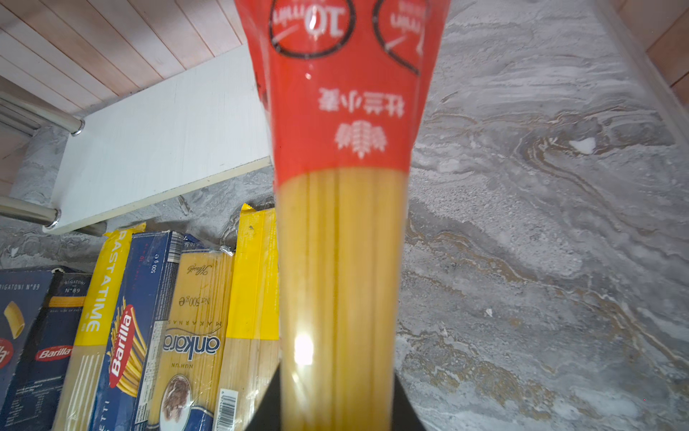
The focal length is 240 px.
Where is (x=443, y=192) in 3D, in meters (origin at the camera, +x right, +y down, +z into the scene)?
(0.134, -0.021, 0.277)

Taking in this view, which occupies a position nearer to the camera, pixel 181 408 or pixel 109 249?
pixel 181 408

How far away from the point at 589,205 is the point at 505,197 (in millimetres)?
69

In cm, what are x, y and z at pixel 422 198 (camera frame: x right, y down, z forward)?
(11.2, -1.4, 28.1)

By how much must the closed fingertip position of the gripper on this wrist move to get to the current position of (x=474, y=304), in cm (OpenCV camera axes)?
(14.6, 3.5, 14.1)

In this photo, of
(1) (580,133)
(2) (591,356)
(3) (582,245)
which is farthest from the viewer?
(1) (580,133)

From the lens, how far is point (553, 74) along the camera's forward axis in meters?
0.283

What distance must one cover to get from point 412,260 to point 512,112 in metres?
0.205

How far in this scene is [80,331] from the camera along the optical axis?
319 mm

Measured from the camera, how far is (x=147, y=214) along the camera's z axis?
1.314 feet

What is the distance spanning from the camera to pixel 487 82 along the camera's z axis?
0.303 m

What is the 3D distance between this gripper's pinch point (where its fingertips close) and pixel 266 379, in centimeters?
19.6

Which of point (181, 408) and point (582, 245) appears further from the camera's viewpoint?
point (181, 408)

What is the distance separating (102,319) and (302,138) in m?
0.423

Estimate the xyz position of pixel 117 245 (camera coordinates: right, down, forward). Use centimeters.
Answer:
(-30.8, 4.7, 35.2)

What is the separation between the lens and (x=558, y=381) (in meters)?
0.203

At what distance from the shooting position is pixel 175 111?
358mm

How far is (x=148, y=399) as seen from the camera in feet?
0.905

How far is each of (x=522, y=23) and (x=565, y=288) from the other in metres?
0.314

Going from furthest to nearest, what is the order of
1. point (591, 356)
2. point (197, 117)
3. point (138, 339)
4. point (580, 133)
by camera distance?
point (197, 117)
point (138, 339)
point (580, 133)
point (591, 356)

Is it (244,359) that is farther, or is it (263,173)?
(263,173)

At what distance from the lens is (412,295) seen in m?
0.254

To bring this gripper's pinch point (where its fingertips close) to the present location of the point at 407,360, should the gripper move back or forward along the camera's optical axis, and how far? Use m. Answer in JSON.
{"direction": "forward", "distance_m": 0.143}

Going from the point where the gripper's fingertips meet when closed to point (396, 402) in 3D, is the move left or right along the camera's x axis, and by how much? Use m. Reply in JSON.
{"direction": "right", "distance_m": 0.019}

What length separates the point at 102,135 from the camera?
39.4cm

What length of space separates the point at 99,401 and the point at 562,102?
2.034 feet

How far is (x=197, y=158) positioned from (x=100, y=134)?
227 millimetres
